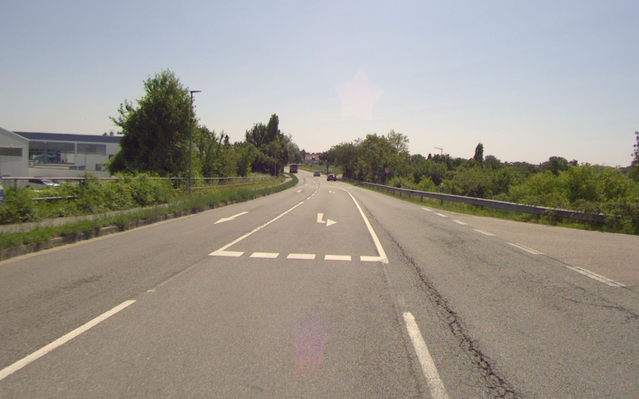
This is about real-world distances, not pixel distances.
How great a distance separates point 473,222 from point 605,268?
25.8 feet

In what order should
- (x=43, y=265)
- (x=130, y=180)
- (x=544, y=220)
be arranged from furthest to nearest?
(x=130, y=180) → (x=544, y=220) → (x=43, y=265)

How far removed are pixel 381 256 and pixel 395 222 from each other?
6.86m

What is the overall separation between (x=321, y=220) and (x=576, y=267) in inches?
326

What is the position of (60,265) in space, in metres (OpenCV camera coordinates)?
(-4.17, 1.02, 7.06)

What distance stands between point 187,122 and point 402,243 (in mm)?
19249

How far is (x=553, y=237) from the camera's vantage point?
40.1 feet

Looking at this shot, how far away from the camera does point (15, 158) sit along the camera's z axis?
53904mm

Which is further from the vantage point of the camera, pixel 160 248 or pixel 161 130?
pixel 161 130

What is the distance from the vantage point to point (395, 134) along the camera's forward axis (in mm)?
68042

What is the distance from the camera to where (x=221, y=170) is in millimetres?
37788

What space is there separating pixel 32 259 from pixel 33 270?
3.44 ft

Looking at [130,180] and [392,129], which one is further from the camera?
[392,129]

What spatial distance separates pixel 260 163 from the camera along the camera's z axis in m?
78.1

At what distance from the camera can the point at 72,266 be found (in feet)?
22.9

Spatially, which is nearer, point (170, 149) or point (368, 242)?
point (368, 242)

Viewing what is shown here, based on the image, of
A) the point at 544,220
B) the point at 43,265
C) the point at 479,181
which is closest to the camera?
the point at 43,265

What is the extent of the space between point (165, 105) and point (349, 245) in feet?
59.4

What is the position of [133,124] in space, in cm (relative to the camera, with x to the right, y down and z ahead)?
(-1088, -420, 2562)

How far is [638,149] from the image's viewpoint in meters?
74.1

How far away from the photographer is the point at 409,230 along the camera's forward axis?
1275 centimetres

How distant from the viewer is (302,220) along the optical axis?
15.1 metres

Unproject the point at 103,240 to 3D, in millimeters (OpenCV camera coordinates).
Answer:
(-4861, 878, 9904)
